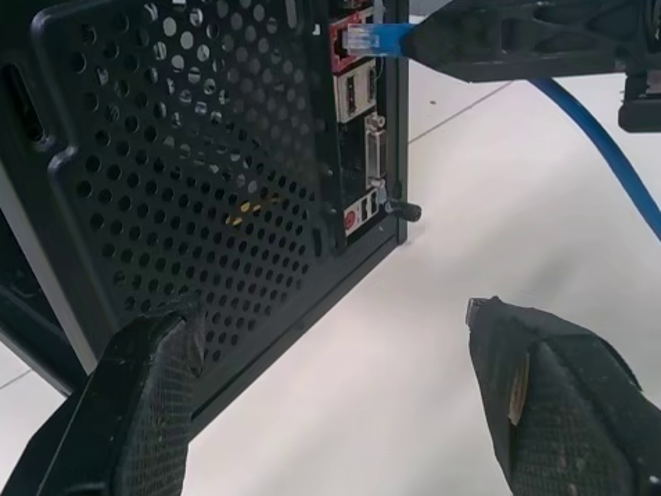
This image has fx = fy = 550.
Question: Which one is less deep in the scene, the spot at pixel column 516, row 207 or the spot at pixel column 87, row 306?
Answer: The spot at pixel column 87, row 306

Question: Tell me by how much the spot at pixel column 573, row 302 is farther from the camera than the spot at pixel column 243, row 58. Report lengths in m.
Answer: 0.085 metres

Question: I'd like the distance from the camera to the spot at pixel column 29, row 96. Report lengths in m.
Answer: 0.128 metres

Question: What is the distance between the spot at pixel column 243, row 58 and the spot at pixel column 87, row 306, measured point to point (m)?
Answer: 0.093 metres

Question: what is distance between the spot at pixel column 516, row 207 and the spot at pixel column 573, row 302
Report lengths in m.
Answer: 0.082 metres

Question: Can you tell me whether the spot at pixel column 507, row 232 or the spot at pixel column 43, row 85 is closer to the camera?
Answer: The spot at pixel column 43, row 85

